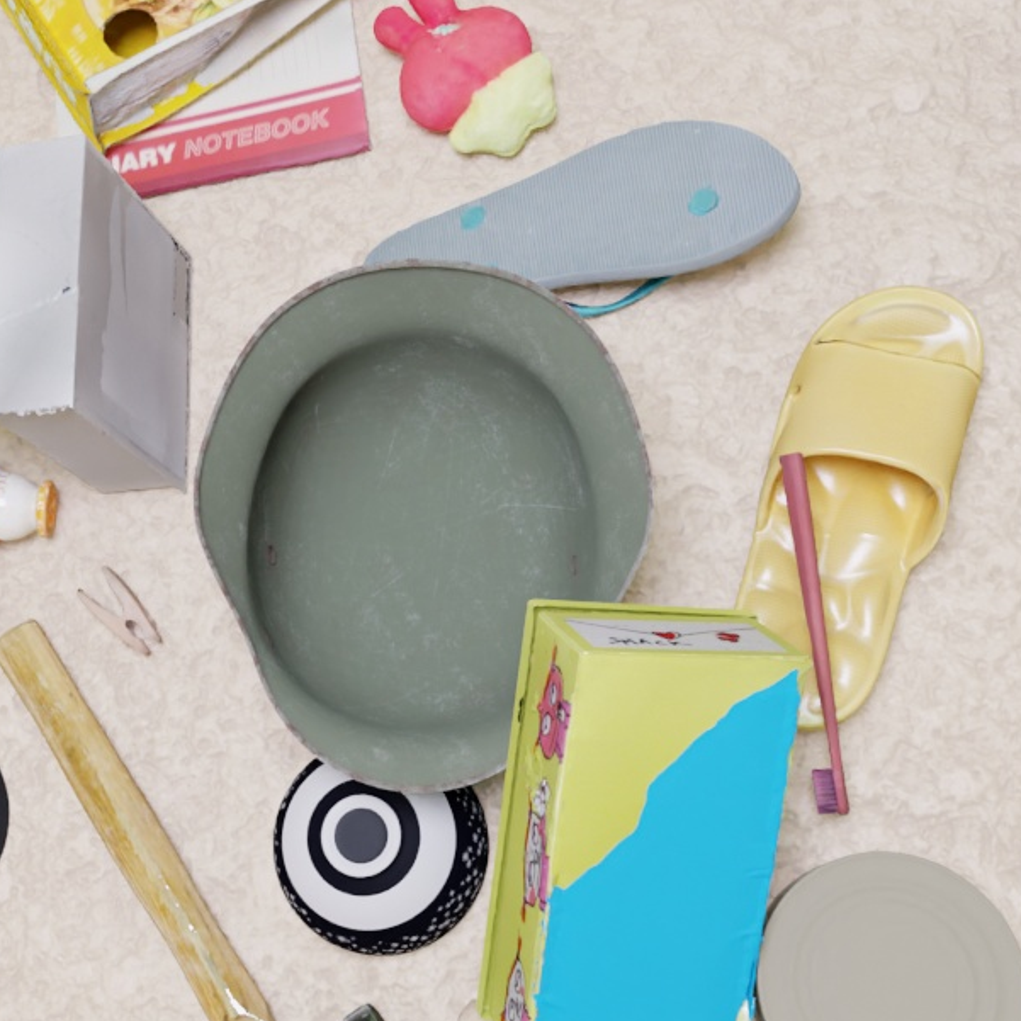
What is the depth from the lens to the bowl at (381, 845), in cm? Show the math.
Edge pixels: (274, 857), (489, 857)
Physical size across the line of sight ≈ 11.7 cm
Size in pixels = 489 - 274 = 215 px
Focal length ≈ 1560 px
Distance = focal length · physical size / size in pixels = 1560 · 11.7 / 215 = 84.9 cm
